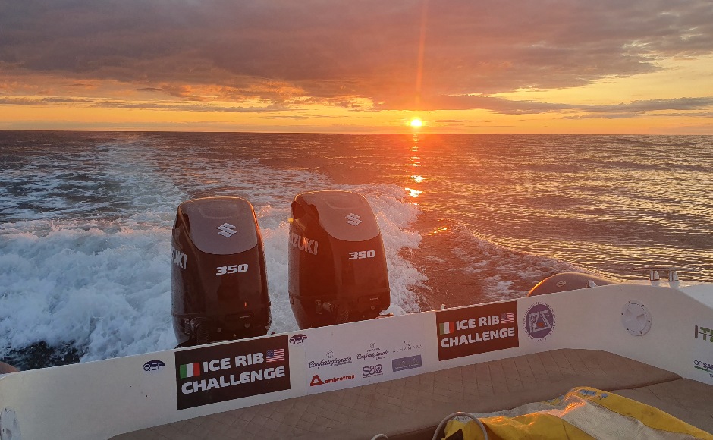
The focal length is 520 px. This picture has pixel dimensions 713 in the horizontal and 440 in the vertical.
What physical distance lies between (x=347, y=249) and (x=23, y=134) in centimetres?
8038

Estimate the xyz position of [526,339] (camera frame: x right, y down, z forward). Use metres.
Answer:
(1.27, 0.90, 3.90)

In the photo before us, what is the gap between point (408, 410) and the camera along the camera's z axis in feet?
10.3

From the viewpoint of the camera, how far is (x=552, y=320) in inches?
157

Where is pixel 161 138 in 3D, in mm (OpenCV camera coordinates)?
(-21160, -8834, 56156)

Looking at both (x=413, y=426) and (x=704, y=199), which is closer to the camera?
(x=413, y=426)

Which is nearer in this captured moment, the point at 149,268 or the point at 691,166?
the point at 149,268

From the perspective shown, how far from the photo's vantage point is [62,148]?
3697 cm

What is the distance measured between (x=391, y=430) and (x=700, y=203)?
18389 mm

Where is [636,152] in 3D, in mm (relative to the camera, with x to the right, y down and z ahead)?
(25599, -6131, 47344)

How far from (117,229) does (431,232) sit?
6622 mm

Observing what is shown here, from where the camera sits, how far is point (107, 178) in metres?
19.6

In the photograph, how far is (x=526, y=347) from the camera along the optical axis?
3.90m

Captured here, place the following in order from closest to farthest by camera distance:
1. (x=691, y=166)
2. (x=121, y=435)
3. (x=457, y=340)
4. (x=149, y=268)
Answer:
(x=121, y=435)
(x=457, y=340)
(x=149, y=268)
(x=691, y=166)

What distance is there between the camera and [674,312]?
3.83 meters

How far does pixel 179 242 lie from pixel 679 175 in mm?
29059

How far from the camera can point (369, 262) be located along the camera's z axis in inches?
175

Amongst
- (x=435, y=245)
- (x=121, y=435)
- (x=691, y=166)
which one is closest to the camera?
(x=121, y=435)

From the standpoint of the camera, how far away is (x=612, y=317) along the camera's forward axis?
4.04 m

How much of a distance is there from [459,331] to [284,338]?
127 cm

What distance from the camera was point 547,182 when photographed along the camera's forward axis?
80.9 ft

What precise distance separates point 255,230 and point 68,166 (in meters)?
23.5

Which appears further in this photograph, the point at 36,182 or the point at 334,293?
the point at 36,182
